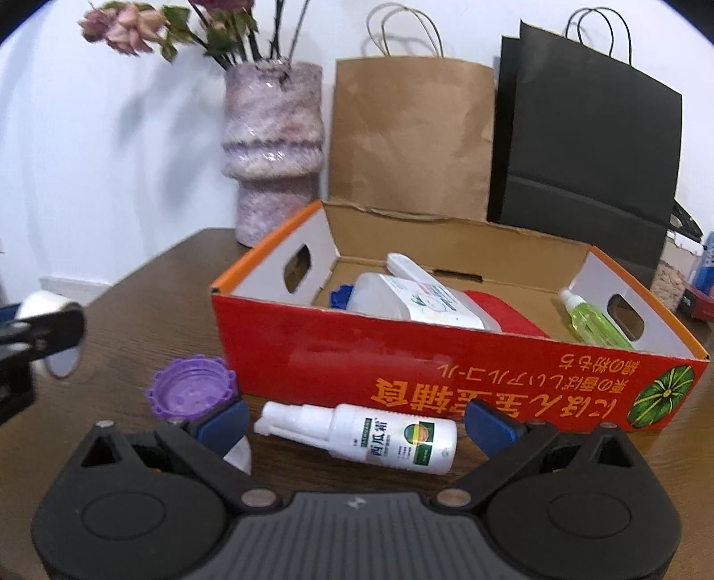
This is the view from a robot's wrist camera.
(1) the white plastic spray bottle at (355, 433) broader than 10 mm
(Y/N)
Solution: Y
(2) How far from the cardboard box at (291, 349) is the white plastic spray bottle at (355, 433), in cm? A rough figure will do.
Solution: Roughly 5 cm.
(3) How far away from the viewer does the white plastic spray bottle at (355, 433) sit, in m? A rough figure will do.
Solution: Roughly 0.15 m.
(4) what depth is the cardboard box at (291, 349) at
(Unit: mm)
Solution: Approximately 169 mm.
